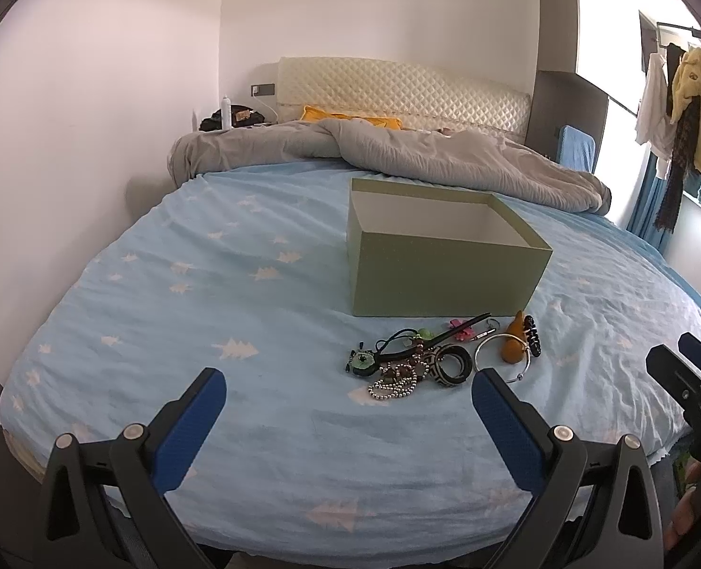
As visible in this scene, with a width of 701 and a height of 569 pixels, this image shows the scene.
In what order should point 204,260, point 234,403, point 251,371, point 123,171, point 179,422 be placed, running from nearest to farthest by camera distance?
point 179,422, point 234,403, point 251,371, point 204,260, point 123,171

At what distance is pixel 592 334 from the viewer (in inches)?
12.32

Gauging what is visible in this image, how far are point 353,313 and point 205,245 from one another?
0.283 meters

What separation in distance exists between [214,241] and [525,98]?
7.190ft

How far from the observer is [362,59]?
1.422 m

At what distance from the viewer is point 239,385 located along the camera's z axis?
239mm

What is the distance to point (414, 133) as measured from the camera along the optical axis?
1216 millimetres

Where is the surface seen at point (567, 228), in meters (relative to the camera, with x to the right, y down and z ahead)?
(0.623, -0.162, 0.659)

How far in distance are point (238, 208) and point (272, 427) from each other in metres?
0.485

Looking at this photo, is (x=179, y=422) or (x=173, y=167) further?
(x=173, y=167)

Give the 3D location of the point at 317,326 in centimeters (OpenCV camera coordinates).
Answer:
(-3.6, 4.5, 31.2)

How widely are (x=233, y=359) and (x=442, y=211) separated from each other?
36.4cm

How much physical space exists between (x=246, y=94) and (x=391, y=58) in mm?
1003

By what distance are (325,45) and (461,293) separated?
6.322ft

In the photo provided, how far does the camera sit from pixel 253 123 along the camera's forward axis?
5.184ft

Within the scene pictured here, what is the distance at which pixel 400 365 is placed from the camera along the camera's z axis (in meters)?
0.272

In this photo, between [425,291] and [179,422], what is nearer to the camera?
[179,422]

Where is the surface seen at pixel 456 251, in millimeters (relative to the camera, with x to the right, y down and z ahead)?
(108, -34, 284)

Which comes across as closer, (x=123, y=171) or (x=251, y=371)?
(x=251, y=371)

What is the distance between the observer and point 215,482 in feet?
0.544

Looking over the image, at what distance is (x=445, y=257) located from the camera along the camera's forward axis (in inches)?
11.35

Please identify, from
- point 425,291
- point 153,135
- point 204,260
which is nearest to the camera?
point 425,291

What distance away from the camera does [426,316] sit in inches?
13.29
